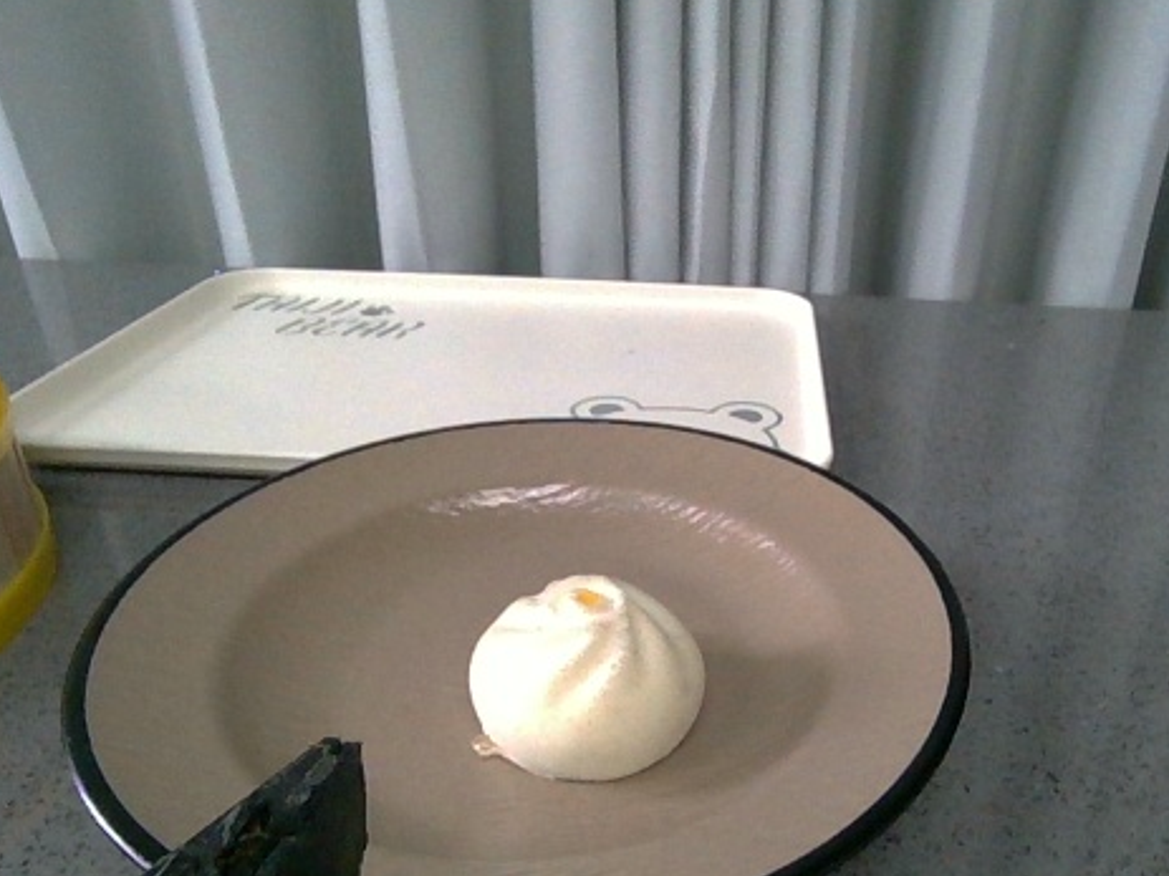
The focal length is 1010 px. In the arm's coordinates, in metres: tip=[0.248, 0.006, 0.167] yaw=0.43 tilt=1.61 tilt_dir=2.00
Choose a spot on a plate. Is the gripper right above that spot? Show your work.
Plate: pixel (243, 637)
Going straight down, the gripper lands: below the image
Offset right in the image ≈ -0.126 m
Offset up in the image ≈ 0.152 m
Image right, in the arm's axes = (cos(yaw), sin(yaw)) = (cos(0.43), sin(0.43)) = (0.909, 0.417)
Image up, in the arm's axes = (-sin(yaw), cos(yaw)) = (-0.417, 0.909)
Move = offset right × image right + offset up × image up = -0.126 × (0.909, 0.417) + 0.152 × (-0.417, 0.909) = (-0.178, 0.086) m
Target = tip + move = (0.248, 0.006) + (-0.178, 0.086) = (0.070, 0.092) m
Distance to move = √((-0.178)² + 0.086²) = 0.198 m
Lined up (within 0.02 m)? 0.198 ≥ 0.02, so no
